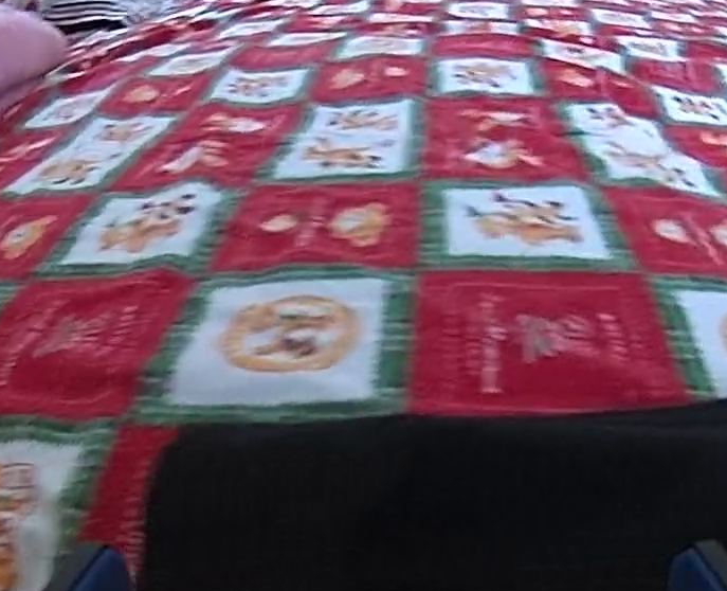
1. How far does the camera sit from the bed at 521,147 in inches? Leave out the unit.
15.3
2. Which one's nearer, the spot at 264,226 or the spot at 525,523?
spot at 525,523
3. Give me the direct distance from the spot at 238,34 to the bed at 521,147. [inches] Leave out the unit.
19.3
4. depth from camera for the spot at 42,422
[inches] Leave out the unit.
8.4
5. How far is the spot at 357,376 to the spot at 507,539 in inches? Leave out the unit.
3.4
6. How far is the spot at 42,422 from the spot at 587,41 in inches? Leave out the unit.
24.8
